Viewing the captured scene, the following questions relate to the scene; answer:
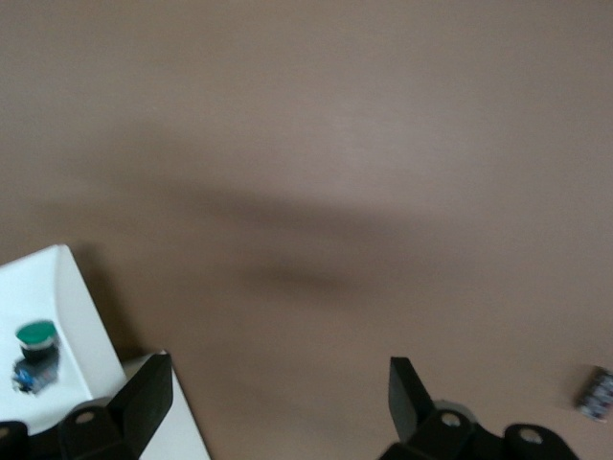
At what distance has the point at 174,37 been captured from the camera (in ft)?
1.516

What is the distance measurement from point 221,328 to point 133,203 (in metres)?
0.210

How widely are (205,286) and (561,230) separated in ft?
1.522

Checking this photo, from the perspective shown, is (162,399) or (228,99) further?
(228,99)

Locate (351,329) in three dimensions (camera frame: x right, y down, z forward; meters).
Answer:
(0.057, 0.132, 0.500)

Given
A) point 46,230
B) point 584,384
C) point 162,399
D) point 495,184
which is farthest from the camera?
point 46,230

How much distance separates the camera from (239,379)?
530 mm

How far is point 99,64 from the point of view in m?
0.477

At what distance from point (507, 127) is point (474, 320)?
0.800 ft

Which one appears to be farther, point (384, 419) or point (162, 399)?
point (384, 419)

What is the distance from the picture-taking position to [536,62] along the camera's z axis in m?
0.424

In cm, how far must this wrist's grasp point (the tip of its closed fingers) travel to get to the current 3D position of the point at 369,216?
33.1

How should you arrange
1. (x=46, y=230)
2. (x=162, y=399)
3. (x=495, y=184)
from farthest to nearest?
(x=46, y=230) > (x=495, y=184) > (x=162, y=399)

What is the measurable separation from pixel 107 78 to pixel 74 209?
18.5 centimetres

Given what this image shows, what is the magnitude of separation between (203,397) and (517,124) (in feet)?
1.828

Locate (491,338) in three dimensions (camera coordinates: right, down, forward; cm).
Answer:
(23.9, 14.0, 48.2)

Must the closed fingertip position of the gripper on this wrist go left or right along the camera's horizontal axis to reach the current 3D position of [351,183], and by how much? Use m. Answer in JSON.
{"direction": "right", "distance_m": 0.064}

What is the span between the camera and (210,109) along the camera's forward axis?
472 millimetres

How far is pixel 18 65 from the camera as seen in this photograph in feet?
1.602

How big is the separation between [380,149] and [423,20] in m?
0.154

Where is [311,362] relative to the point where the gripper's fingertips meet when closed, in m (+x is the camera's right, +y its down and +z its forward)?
(0.015, 0.123, 0.350)

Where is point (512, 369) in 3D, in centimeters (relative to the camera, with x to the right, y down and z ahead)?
(27.0, 18.2, 48.6)

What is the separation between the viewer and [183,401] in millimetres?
528

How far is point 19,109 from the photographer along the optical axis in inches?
19.60

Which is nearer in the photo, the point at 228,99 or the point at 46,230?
the point at 228,99

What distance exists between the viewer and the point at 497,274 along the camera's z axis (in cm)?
46.7

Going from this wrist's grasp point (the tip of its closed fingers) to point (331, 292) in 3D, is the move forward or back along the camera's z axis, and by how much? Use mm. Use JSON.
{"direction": "forward", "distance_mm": 331}
